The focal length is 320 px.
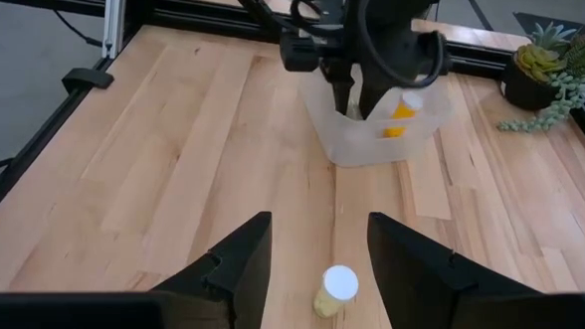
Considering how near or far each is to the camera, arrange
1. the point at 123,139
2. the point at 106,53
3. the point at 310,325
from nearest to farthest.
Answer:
1. the point at 310,325
2. the point at 123,139
3. the point at 106,53

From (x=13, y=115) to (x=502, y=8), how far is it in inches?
143.04

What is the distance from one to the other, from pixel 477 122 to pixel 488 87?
0.110 m

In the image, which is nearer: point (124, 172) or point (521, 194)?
point (124, 172)

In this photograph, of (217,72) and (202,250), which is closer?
(202,250)

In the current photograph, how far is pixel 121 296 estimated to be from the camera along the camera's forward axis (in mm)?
34

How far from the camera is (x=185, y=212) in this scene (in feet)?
1.084

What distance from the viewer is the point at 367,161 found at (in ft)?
1.285

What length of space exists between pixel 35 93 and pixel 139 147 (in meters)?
1.649

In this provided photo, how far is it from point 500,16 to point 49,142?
338.2 cm

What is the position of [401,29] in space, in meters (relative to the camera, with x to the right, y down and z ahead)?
(0.095, -0.117, 0.280)

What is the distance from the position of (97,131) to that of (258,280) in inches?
15.17

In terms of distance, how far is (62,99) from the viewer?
417 millimetres

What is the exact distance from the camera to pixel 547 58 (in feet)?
1.544

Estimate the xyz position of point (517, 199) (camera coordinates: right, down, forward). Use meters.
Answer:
(0.277, 0.043, 0.392)

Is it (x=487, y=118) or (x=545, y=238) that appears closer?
(x=545, y=238)

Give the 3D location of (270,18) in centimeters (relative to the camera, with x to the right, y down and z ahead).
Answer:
(-3.6, -23.7, 52.4)

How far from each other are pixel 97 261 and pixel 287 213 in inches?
7.21

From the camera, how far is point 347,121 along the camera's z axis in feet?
1.075

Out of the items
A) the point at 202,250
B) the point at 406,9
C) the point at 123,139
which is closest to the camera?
the point at 406,9

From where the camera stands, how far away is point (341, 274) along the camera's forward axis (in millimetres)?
243

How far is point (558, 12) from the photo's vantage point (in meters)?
2.920

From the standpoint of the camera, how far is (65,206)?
31.9 centimetres
